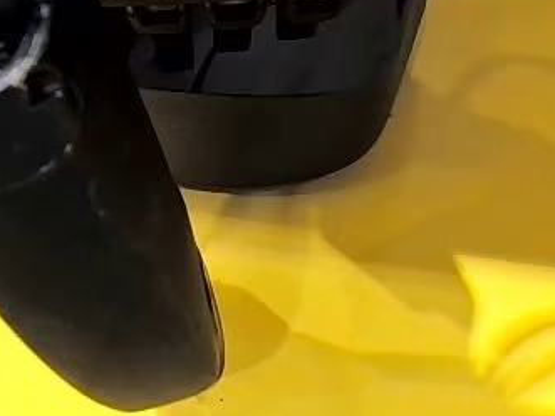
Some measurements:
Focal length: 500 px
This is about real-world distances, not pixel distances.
Q: Tell me how far it is between pixel (262, 287) and pixel (453, 294).
A: Straight-line distance, pixel (262, 287) to pixel (453, 294): 5.6 centimetres.
Q: Tell me how far it is between pixel (317, 369) and pixel (508, 348).
A: Straight-line distance, pixel (317, 369) to pixel (508, 348): 5.1 centimetres.
Q: Tell me how far it is between pixel (181, 222) and pixel (124, 223).
A: Straight-line distance, pixel (181, 222) to pixel (124, 223): 1.3 centimetres.
Q: What is the distance between the camera and pixel (124, 223)?
A: The distance between the lens and pixel (124, 223) is 5.8 centimetres.
Q: Along the viewing direction, how far away is pixel (453, 294)?
A: Seen from the camera, pixel (453, 294) lies at a depth of 16.3 centimetres.
